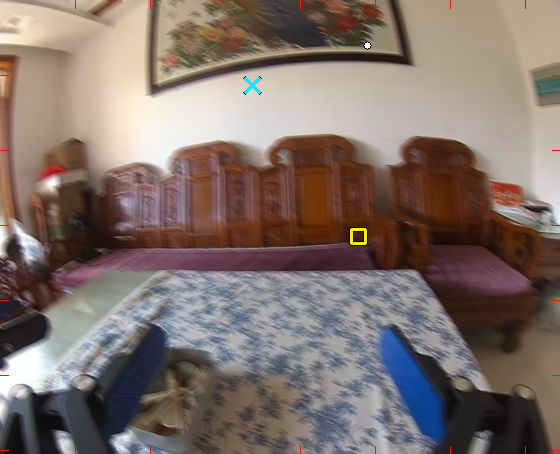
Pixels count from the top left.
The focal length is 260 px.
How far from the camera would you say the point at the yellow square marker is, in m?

1.49

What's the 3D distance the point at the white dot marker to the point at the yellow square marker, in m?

1.24

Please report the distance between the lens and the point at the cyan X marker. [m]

1.53

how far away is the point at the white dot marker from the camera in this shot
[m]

1.31

